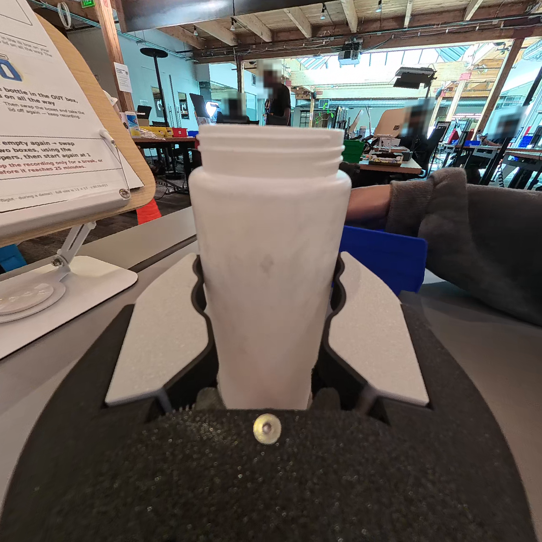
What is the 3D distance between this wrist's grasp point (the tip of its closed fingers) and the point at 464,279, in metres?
0.30

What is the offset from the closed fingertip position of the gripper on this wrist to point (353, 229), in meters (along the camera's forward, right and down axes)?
(0.139, 0.104, -0.042)

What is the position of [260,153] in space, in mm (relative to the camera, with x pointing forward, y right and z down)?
(75, -3, -39)

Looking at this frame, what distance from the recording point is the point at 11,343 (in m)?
0.23

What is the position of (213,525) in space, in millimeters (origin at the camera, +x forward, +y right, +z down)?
(37, -9, 42)

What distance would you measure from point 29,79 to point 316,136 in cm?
34.9

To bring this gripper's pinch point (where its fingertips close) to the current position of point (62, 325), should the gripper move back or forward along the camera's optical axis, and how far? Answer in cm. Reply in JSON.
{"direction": "forward", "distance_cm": 12.2}

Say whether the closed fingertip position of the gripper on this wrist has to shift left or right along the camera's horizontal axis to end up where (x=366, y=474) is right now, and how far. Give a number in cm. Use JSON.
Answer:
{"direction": "right", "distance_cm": 1.9}

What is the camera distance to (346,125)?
3009mm

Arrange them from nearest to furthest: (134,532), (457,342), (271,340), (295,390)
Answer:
(134,532)
(271,340)
(295,390)
(457,342)

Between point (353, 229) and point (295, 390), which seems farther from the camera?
point (353, 229)

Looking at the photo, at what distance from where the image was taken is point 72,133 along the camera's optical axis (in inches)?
10.19

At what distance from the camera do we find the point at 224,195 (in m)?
0.08

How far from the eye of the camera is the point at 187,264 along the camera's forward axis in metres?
0.11

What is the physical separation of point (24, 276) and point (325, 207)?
1.523 ft

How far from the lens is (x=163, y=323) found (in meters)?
0.08

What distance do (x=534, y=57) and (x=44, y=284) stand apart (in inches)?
336.19

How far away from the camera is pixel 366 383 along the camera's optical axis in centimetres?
6.2

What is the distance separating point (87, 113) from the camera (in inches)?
10.93

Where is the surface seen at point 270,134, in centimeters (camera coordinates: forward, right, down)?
(7.3, 0.0, -4.4)

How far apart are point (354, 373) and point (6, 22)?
445 millimetres

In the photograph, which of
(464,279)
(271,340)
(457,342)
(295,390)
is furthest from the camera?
(464,279)

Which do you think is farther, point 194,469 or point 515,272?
point 515,272

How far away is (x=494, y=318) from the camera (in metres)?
0.30

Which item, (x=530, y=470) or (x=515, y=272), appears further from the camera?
(x=515, y=272)

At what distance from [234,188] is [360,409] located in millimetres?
80

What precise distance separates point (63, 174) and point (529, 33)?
8387mm
